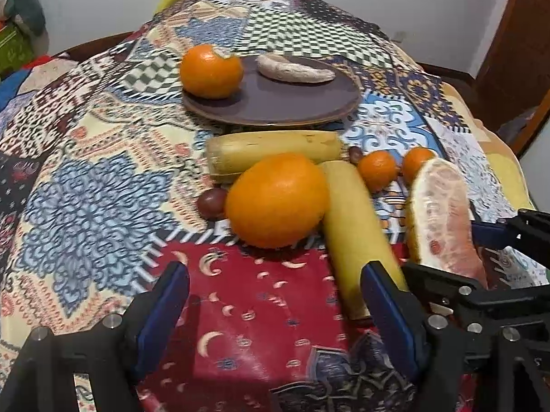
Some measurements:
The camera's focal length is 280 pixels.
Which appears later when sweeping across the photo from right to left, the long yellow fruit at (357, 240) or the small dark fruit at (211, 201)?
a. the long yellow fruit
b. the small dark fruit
b
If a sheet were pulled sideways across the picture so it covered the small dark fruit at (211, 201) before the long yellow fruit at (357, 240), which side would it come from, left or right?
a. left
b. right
a
